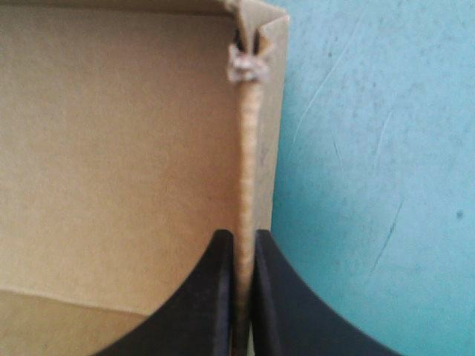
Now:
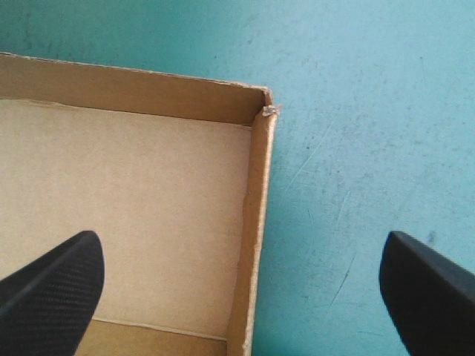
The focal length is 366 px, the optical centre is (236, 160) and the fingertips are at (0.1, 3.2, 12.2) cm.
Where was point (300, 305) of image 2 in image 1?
[330, 274]
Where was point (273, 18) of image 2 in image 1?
out of view
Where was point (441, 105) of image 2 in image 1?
out of view
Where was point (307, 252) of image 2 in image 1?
[336, 202]
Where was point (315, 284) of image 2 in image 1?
[348, 244]
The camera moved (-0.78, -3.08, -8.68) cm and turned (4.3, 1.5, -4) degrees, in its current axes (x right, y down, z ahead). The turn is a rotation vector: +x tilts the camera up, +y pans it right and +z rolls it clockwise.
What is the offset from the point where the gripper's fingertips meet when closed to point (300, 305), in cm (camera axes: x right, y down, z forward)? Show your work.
Match in image 1: (330, 274)
Lens distortion: small
With the camera's turn undone = (330, 274) rotated by (-4.3, -1.5, 4) degrees = (313, 310)
Parallax in x = 313 - 300 = 13 px
Pixels from centre = 313 - 236 = 77 px
Depth = (focal length * move right - pixels from centre * move ahead) / parallax = (366 * (-0.78) - 77 * (-8.68)) / 13 = (-285.48 - (-668.36)) / 13 = 382.88 / 13 = 29.5 cm
Right of the camera = (x - centre x) * depth / focal length = (300 - 236) * 29.5 / 366 = 5.2 cm
Down from the camera = (y - centre y) * depth / focal length = (305 - 160) * 29.5 / 366 = 11.7 cm
Offset = (right, down, depth) - fingertips = (5.2, 11.7, 29.5) - (0.1, 3.2, 12.2) = (5.1, 8.5, 17.3) cm
Would the fingertips close on that exact spot? no
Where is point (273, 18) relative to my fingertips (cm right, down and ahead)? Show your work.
Match in image 1: out of view, so can't triangulate
Depth: about 31.6 cm
Right of the camera = (x - centre x) * depth / focal length = (273 - 236) * 31.6 / 366 = 3.2 cm
Down from the camera = (y - centre y) * depth / focal length = (18 - 160) * 31.6 / 366 = -12.3 cm
Offset = (right, down, depth) - fingertips = (3.2, -12.3, 31.6) - (0.1, 3.2, 12.2) = (3.1, -15.5, 19.4) cm
Would the fingertips close on that exact spot? no
